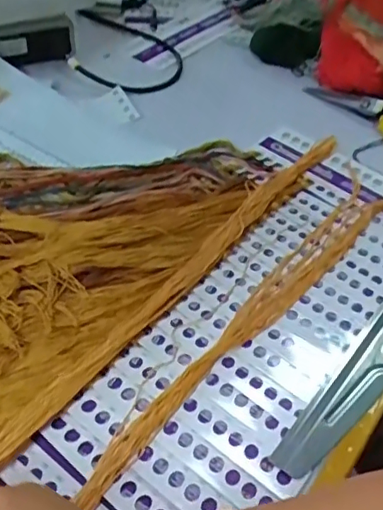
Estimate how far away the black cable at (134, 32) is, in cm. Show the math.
Endpoints: (78, 14), (180, 54)
Physical span ≈ 15.2 cm
Span in pixels = √((180 − 78)² + (54 − 14)²) = 110 px
Focal length ≈ 560 px
Distance = focal length × physical span ÷ span in pixels = 560 × 15.2 ÷ 110 = 77.4 cm
